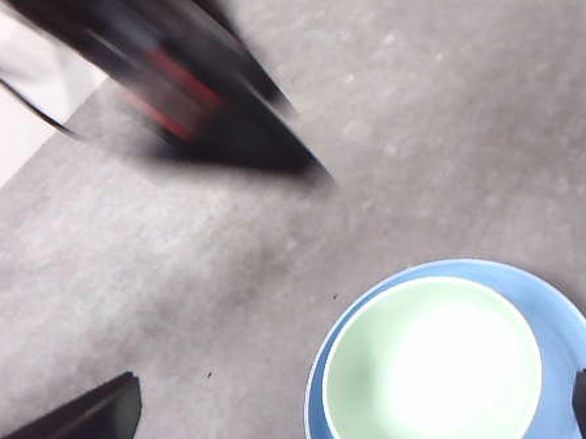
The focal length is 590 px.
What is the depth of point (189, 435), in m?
0.46
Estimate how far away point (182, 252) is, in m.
0.60
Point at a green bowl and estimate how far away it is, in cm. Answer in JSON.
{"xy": [431, 375], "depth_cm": 42.0}
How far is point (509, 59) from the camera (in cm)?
60.1
